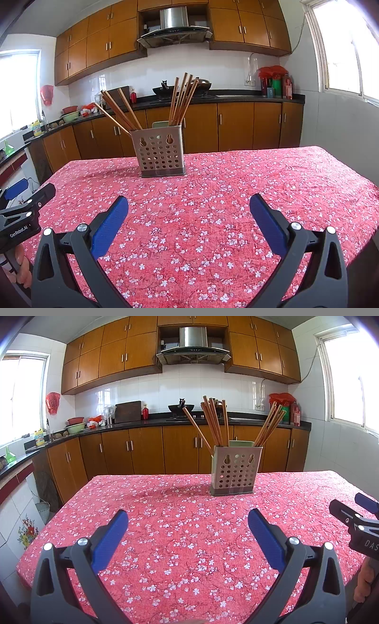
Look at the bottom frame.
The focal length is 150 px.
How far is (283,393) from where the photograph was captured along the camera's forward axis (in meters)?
1.62

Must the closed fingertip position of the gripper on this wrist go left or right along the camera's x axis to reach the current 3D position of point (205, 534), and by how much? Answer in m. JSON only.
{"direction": "right", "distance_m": 0.033}

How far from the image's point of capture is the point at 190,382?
5.583ft

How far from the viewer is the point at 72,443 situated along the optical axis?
51.64 inches

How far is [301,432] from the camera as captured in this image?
4.528 feet

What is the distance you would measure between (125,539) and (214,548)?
167mm

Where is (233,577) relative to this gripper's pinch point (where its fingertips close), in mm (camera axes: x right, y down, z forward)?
(68, 125, 37)

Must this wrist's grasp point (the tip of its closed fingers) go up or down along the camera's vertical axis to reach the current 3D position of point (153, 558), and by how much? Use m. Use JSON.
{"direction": "down", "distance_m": 0.111}

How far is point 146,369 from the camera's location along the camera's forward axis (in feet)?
4.62

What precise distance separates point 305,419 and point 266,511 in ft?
6.47

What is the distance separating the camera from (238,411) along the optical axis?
1.84 meters

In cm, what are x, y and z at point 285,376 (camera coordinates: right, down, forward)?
(127.3, -124.9, 129.2)

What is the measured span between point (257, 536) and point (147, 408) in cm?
205.9

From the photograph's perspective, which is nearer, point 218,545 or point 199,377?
point 218,545

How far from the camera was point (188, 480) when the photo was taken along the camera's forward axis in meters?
0.47

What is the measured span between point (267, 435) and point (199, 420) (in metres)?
1.16

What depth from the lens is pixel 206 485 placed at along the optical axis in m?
0.44

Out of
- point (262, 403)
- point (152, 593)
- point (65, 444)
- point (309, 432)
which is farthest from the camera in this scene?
point (262, 403)

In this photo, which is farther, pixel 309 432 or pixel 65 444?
pixel 309 432

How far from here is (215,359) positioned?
4.598 ft

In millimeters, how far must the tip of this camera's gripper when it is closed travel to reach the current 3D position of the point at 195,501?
241

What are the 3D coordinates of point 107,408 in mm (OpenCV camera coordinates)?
(-1161, -882, 1707)

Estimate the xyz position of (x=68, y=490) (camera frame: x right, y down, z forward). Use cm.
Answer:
(-137.3, 23.1, 122.5)

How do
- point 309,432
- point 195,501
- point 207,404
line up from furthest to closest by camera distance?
point 309,432 > point 195,501 > point 207,404

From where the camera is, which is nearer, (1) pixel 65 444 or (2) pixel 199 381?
(1) pixel 65 444

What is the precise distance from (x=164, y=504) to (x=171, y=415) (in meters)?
1.72

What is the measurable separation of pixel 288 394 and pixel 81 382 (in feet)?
9.79
